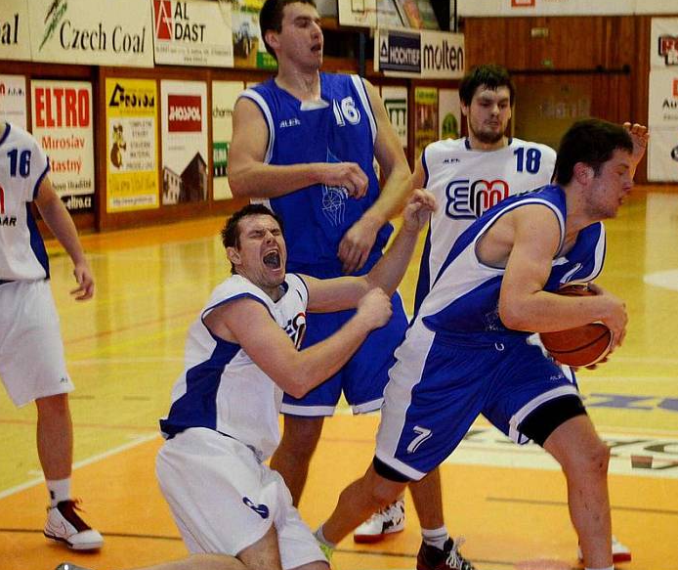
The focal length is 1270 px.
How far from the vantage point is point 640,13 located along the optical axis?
91.2 feet

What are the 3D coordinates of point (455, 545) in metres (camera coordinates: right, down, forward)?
(0.43, 0.95, 4.63)

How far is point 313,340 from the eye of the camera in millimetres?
4808

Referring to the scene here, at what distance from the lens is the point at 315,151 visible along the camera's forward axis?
4979mm

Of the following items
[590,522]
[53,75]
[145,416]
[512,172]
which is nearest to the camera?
[590,522]

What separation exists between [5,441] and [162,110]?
12.6m

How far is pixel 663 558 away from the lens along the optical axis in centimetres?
484

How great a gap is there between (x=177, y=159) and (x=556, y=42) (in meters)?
12.4

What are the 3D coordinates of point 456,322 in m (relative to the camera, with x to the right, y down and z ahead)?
(0.40, 0.12, 4.27)

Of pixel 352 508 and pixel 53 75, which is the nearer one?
pixel 352 508

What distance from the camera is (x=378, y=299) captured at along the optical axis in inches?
157

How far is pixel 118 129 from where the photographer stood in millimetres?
17934

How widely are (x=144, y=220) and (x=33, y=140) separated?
13508mm

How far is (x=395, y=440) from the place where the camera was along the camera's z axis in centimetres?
429

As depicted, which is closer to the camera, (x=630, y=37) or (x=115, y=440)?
(x=115, y=440)

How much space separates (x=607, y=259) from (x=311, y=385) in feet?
36.6

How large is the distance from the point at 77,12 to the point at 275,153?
12.7 metres

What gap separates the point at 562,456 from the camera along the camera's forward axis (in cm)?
409

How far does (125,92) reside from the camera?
712 inches

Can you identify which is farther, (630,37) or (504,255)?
(630,37)

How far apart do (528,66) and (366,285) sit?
82.6 ft

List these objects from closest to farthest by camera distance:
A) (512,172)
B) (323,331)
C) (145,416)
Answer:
(323,331) < (512,172) < (145,416)

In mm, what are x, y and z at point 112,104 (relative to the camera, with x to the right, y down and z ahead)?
(-3182, -2543, 17792)
